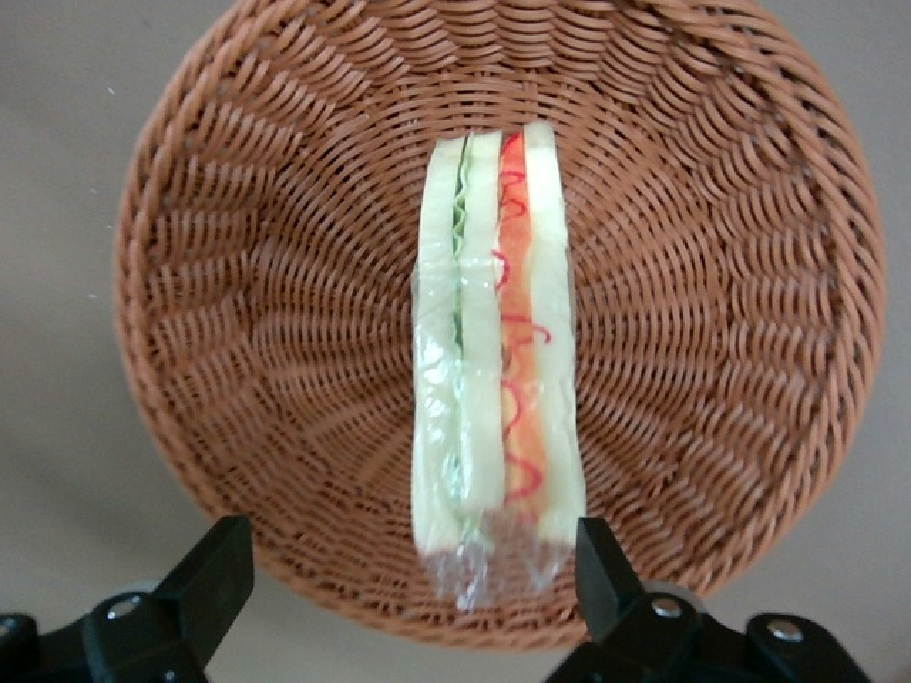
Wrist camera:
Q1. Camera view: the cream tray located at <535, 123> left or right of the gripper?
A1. Not visible

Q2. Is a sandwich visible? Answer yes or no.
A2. Yes

